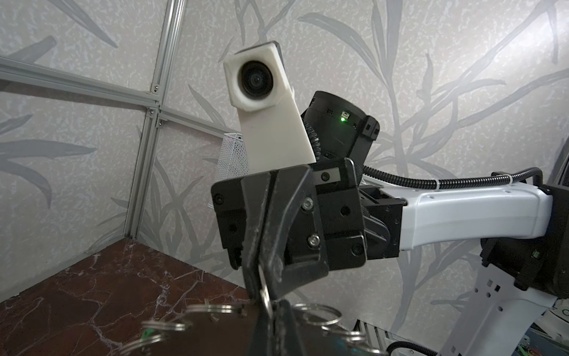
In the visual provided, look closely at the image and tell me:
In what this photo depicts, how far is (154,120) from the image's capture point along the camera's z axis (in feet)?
2.29

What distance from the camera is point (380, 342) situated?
66.7 centimetres

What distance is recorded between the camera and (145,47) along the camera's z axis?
0.62 m

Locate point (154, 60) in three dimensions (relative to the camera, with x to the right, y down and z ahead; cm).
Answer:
(-35.6, -30.1, 65.7)

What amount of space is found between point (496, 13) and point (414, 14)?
0.17m

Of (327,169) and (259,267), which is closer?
(259,267)

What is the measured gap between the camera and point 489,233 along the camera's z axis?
285 millimetres

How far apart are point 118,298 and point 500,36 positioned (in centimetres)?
100.8

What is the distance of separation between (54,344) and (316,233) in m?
0.52

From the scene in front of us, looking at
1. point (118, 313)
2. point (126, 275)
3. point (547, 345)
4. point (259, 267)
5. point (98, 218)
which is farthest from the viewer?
point (547, 345)

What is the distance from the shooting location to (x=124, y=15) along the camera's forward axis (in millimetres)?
534

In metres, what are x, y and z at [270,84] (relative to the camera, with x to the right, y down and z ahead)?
(-0.009, -0.053, 0.150)

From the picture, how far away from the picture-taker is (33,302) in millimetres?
444

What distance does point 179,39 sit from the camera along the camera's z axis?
2.231ft

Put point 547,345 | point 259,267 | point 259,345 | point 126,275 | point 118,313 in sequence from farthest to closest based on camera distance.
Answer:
point 547,345 → point 126,275 → point 118,313 → point 259,267 → point 259,345

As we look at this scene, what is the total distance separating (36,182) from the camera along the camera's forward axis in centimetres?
46.6

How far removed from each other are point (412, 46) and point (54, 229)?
0.92m

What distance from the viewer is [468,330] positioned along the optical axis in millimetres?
356

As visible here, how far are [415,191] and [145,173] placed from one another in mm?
720

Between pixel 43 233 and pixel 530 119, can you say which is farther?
pixel 530 119

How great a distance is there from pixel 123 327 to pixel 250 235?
0.52 meters

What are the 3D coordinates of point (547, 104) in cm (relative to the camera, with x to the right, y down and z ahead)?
(60.3, -15.8, 59.1)

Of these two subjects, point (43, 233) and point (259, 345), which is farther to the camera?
point (43, 233)
